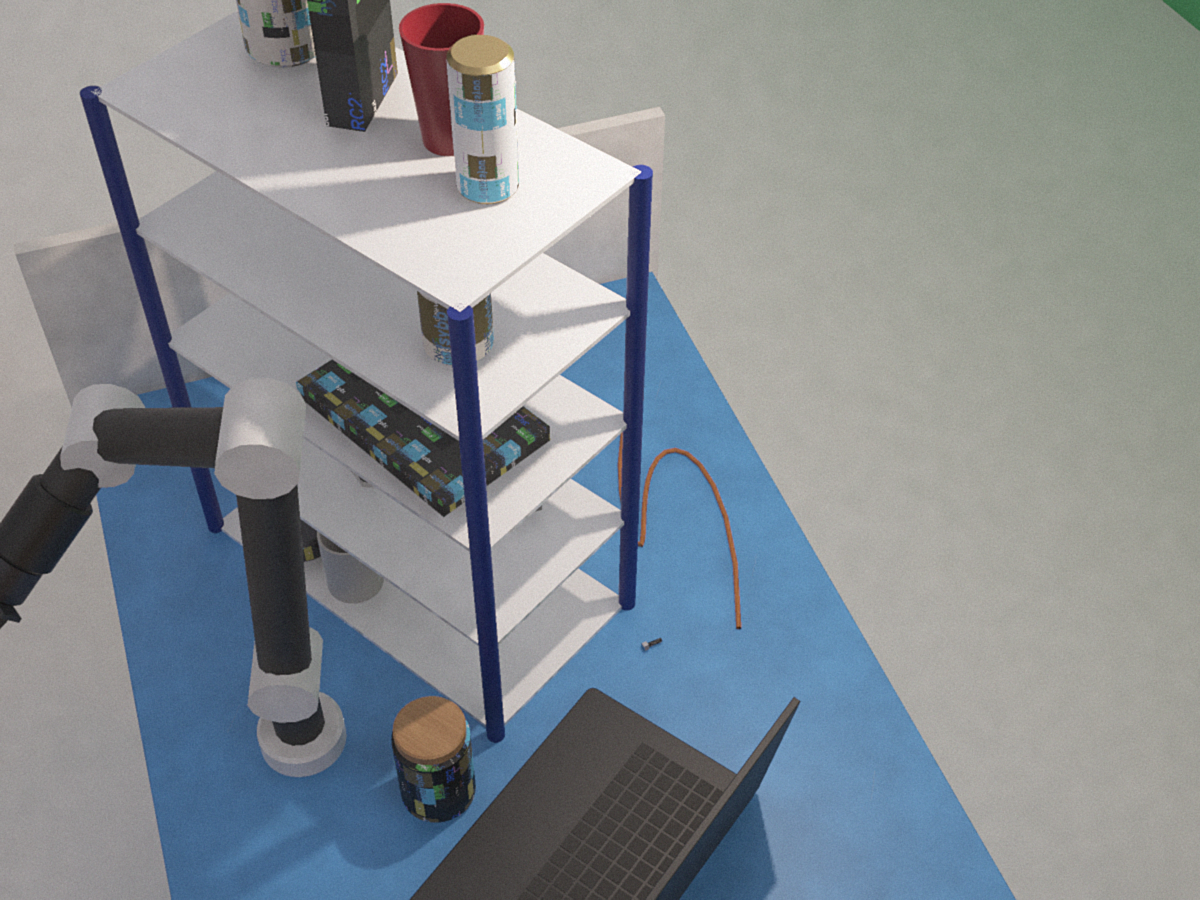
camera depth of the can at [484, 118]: 1.20m
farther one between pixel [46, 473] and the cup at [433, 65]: Pixel [46, 473]
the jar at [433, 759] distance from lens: 1.48m
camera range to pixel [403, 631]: 1.73m
